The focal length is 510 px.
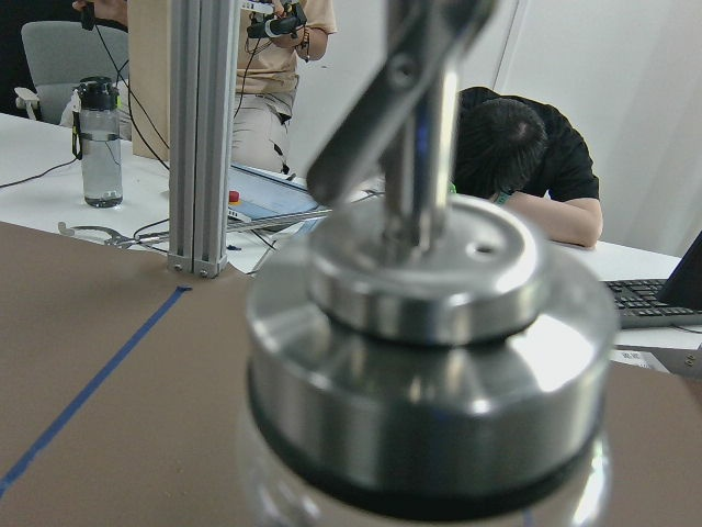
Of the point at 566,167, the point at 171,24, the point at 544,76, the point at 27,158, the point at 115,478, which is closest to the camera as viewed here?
the point at 115,478

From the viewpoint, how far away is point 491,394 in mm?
136

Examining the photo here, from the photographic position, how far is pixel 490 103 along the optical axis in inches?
45.54

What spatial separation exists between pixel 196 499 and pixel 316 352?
0.292m

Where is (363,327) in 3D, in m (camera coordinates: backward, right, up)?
(-0.145, 0.003, -0.019)

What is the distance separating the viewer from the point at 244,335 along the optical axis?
1.804 feet

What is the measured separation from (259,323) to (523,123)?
3.638 feet

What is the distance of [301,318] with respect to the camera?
155 mm

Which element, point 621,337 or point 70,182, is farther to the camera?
point 70,182

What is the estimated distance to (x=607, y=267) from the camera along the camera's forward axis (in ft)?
3.675

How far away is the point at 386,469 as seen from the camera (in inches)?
5.54

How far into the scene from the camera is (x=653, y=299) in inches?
38.44

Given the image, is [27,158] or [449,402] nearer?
[449,402]

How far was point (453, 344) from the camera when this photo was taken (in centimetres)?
14.2

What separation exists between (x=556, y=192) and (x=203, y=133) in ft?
3.241

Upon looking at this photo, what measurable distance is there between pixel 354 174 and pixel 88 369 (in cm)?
43.1

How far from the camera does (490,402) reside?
135mm

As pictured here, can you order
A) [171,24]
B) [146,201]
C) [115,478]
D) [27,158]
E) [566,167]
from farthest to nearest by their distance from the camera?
1. [566,167]
2. [27,158]
3. [146,201]
4. [171,24]
5. [115,478]

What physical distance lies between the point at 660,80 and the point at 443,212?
245.9 centimetres

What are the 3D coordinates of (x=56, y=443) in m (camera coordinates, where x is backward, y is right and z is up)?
(-0.396, -0.232, -0.142)

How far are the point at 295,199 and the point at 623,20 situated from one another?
1773 mm

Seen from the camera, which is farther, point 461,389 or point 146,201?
point 146,201

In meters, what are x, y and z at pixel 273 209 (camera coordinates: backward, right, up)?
(-1.038, -0.161, 0.108)
